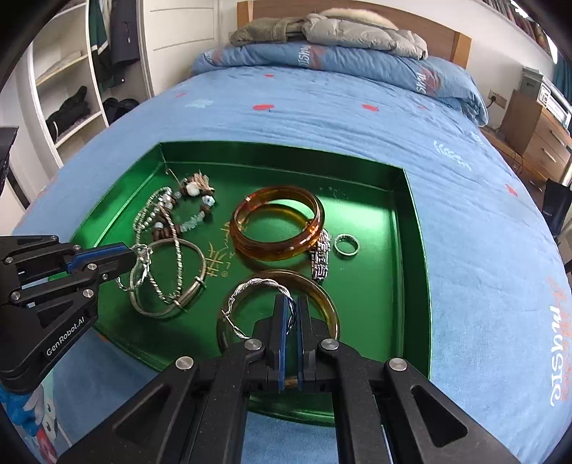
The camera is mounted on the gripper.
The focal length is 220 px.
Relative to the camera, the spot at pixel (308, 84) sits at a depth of 53.6 cm.
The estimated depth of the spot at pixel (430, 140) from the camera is 35.1 cm.
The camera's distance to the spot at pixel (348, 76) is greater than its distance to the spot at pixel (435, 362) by 59.5 cm.
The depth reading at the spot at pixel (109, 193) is 17.2 cm.
